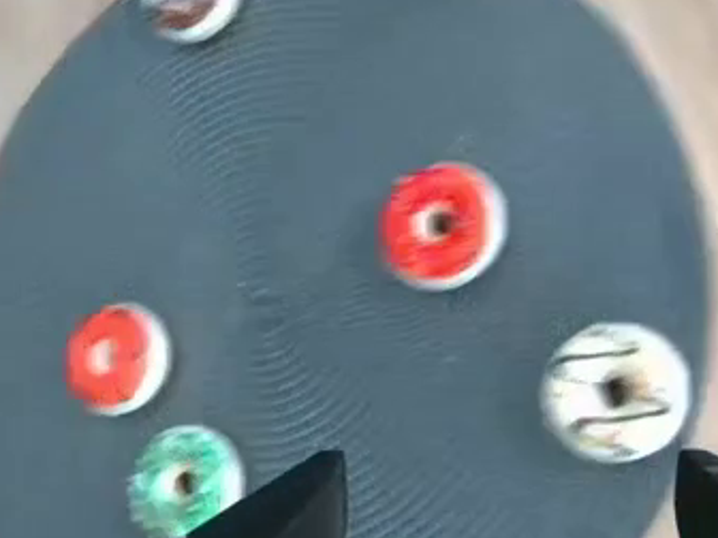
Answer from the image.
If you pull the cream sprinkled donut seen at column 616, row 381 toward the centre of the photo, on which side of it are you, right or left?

Left.

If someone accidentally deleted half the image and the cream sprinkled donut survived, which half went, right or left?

Left.

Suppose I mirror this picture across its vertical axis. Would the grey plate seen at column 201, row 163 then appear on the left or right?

Right.

